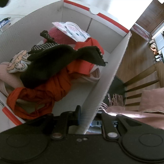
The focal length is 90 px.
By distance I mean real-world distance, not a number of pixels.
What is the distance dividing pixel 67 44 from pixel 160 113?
426 millimetres

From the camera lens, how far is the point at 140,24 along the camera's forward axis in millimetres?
1977

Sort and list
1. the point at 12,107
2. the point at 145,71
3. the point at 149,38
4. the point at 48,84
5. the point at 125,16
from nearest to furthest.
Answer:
the point at 12,107
the point at 48,84
the point at 145,71
the point at 125,16
the point at 149,38

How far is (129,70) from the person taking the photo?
128.2 centimetres

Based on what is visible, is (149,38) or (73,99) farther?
(149,38)

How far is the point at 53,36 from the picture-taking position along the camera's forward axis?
164 millimetres

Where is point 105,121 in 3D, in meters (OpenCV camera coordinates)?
(0.020, 0.034, 0.074)

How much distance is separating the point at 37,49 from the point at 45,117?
93mm

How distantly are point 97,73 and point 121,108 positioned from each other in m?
0.40

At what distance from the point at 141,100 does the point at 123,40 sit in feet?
1.21

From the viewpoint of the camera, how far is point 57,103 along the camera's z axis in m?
0.19

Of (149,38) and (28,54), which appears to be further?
(149,38)

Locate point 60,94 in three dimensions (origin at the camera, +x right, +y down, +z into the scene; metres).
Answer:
(-0.032, 0.019, 0.139)

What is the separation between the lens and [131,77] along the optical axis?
1.24 metres

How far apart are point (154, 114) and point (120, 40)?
333 millimetres

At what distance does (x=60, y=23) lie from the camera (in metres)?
0.15

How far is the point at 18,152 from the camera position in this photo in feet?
0.10

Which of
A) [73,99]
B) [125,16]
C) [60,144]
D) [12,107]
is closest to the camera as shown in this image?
[60,144]

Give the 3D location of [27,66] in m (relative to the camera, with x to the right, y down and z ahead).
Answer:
(-0.086, -0.024, 0.131)

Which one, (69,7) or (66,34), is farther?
(69,7)

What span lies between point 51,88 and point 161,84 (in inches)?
19.67

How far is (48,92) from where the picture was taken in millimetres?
130

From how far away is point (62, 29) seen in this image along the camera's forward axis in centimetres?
14.3
